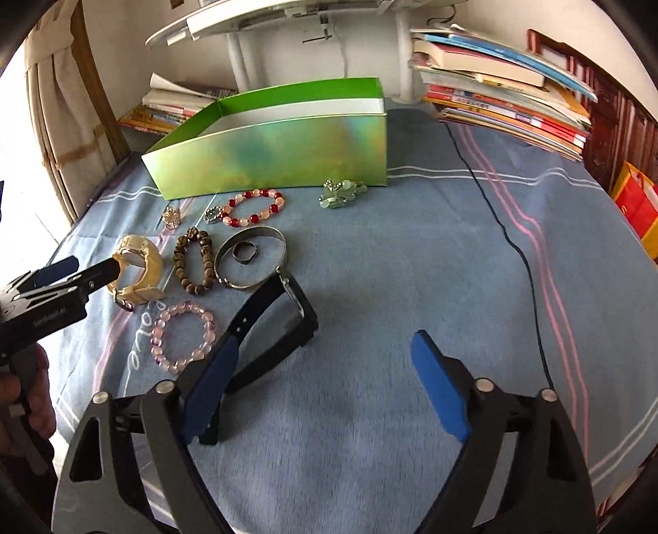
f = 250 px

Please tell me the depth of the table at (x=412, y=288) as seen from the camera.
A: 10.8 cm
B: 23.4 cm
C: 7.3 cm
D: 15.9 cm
D
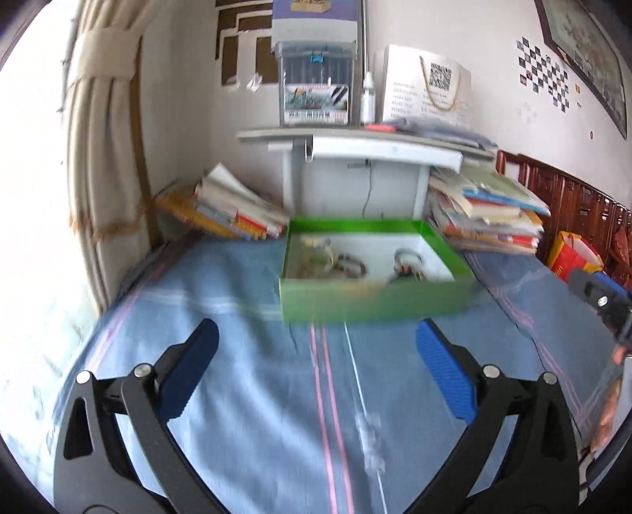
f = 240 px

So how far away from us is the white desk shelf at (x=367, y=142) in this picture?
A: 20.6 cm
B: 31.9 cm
B
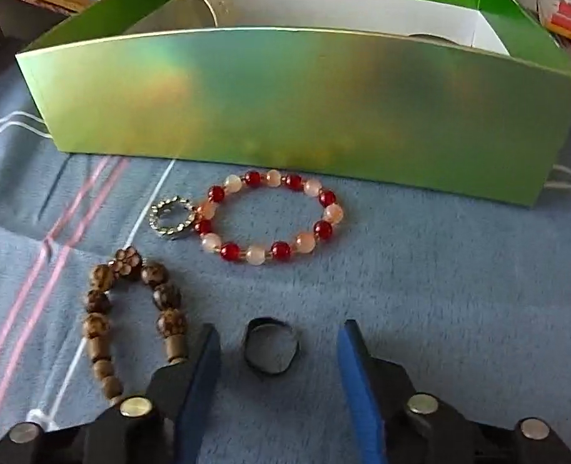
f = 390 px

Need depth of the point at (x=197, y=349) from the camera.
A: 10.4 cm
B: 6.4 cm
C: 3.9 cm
A
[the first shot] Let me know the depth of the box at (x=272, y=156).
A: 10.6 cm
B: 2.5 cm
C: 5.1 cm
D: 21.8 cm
D
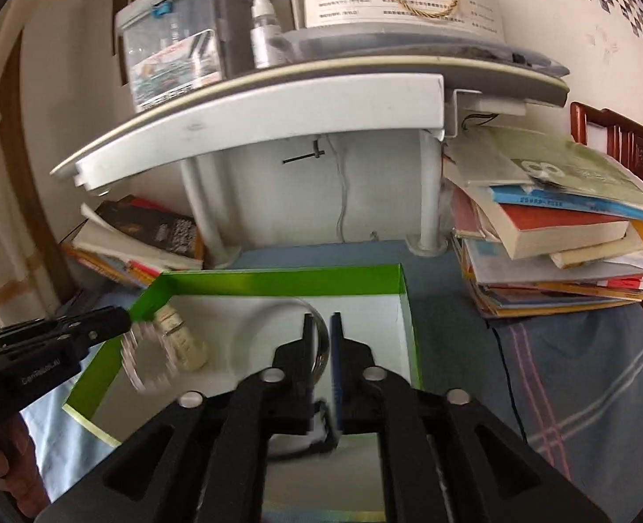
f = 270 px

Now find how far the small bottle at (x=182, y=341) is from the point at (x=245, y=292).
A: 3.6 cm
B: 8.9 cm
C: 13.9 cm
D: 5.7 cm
B
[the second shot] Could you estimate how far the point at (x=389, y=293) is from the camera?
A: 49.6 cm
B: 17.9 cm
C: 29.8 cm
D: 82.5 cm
C
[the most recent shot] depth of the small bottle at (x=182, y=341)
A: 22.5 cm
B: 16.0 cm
A
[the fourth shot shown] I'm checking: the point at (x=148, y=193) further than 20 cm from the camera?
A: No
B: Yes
B
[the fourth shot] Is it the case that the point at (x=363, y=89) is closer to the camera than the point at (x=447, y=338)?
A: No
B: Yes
B
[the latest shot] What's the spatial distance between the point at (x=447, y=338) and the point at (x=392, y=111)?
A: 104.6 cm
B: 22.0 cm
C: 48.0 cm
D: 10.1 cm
B
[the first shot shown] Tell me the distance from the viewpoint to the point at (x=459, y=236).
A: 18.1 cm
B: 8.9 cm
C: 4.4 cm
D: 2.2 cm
A
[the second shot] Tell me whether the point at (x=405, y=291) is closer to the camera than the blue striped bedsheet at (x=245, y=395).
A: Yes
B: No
B
